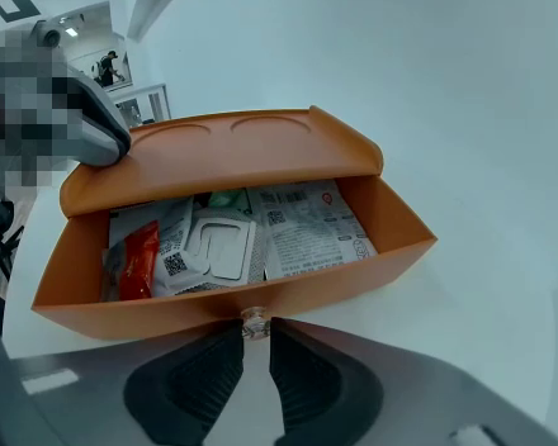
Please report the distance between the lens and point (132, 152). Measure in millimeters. Roughly 143 mm from the viewpoint.
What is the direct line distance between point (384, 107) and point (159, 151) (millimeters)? Close to 397 mm.
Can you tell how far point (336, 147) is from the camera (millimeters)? Somewhere near 165 mm.
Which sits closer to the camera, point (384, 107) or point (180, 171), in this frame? point (180, 171)
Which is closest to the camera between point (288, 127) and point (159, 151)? It's point (159, 151).
